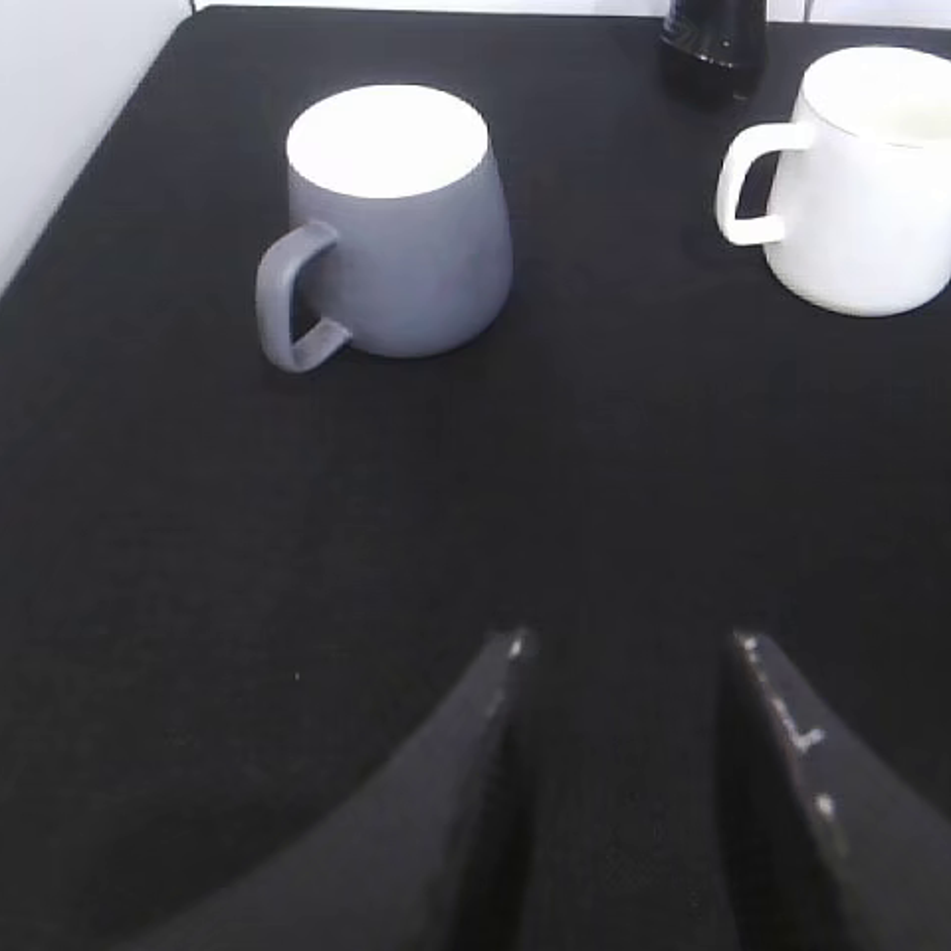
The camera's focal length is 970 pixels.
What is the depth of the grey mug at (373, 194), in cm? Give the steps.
True size ≈ 10.3 cm
Opposite edges: (361, 88), (393, 357)
Size in pixels = √((393 - 361)² + (357 - 88)²) = 271 px
Distance = focal length · true size / size in pixels = 970 · 10.3 / 271 = 36.9 cm
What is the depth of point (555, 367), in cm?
39.4
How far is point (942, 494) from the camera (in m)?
0.360
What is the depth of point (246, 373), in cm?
38.8
